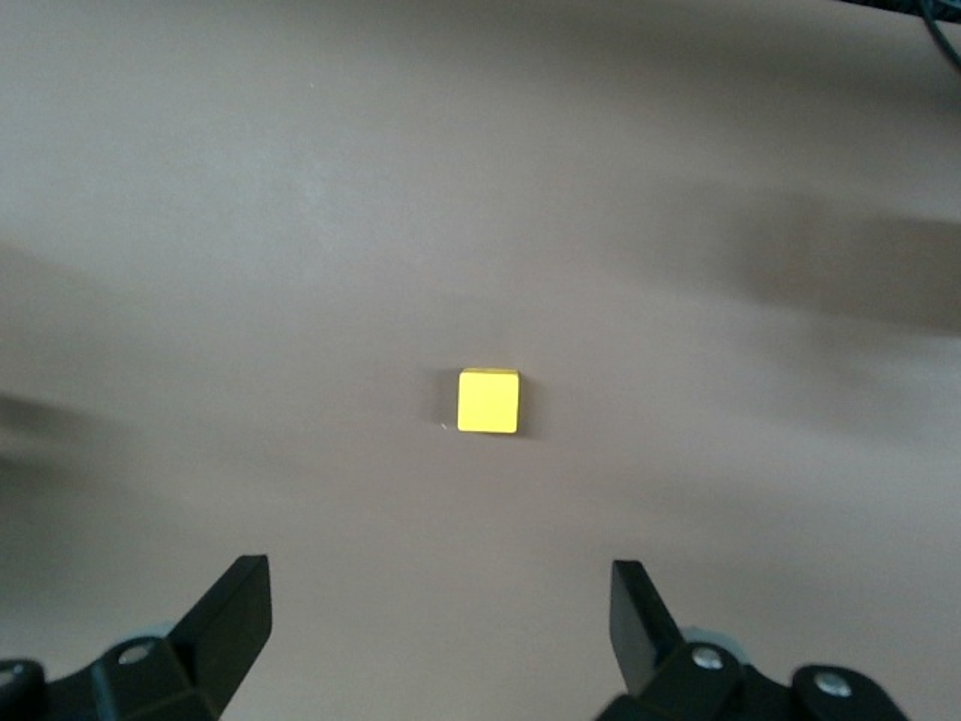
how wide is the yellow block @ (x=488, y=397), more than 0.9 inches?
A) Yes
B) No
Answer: A
